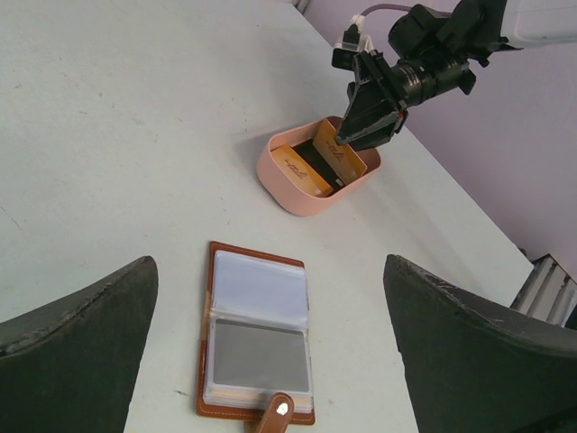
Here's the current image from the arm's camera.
1. Would a 16 cm advance of the TCP along its approach vector fall short of the yellow credit card at (340, 155)?
[A] Yes
[B] No
[A]
2. Exercise: find the lateral displacement from the fingertips to the yellow credit card at (340, 155).
[A] left 9.0 cm
[B] right 9.0 cm
[B]
3. I'm aiming for the card holder at (254, 364): left or right from here?
[A] left
[B] right
[A]
4. Is the gripper going to be short of the card holder at (254, 364) even after moving 5.3 cm in the direction it points?
[A] Yes
[B] No
[B]
